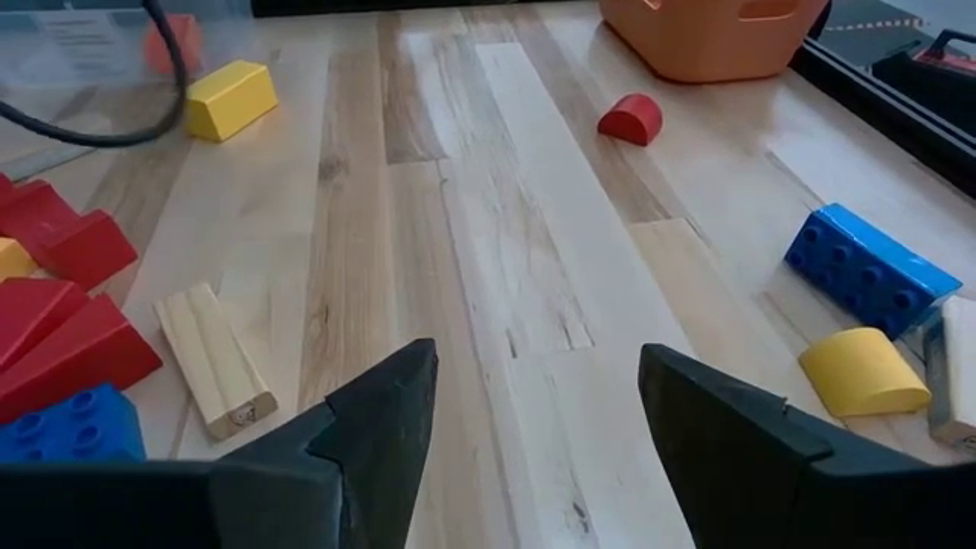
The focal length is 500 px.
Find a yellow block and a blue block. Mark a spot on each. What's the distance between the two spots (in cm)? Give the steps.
Yellow block: at (232, 96), depth ≈ 33.6 cm
Blue block: at (882, 282), depth ≈ 22.4 cm
Difference in the image plane ≈ 37.6 cm
Depth difference = 33.6 - 22.4 = 11.2 cm
Straight-line distance = √(difference in the image plane² + depth difference²) = √(37.6² + 11.2²) = 39.2 cm
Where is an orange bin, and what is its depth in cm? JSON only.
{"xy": [706, 40], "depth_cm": 37.4}
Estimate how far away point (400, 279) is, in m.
0.25
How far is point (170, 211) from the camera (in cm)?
28.9
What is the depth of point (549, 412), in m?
0.20
